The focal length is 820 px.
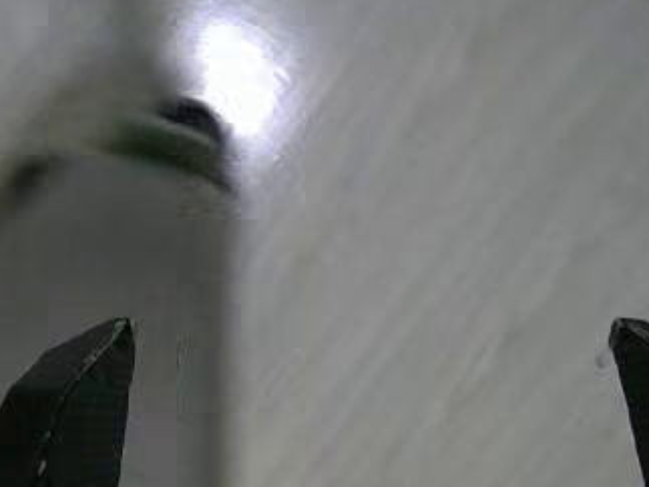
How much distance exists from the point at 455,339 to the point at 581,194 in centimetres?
15.5

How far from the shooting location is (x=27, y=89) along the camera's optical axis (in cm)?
57.9

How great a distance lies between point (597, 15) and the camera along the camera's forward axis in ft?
2.039

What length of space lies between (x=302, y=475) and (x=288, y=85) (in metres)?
0.326

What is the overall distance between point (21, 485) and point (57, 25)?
55.2 centimetres

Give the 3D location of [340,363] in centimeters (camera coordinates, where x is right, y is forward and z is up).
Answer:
(1.2, 67.4, -9.8)

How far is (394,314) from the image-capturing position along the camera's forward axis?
668 mm

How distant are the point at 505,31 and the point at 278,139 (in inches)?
7.42

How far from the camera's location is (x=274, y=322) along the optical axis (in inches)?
25.73

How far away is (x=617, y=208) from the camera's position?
0.658 metres

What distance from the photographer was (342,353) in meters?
0.671

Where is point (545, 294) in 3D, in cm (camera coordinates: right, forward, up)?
(18.2, 67.9, -4.2)

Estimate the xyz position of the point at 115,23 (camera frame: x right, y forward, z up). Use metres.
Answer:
(-0.150, 0.577, 0.157)

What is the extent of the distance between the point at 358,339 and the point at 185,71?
25.3cm

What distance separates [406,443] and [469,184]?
0.755ft

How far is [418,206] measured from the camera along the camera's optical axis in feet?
2.116

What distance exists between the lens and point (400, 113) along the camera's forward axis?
24.44 inches

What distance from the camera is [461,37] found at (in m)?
0.611
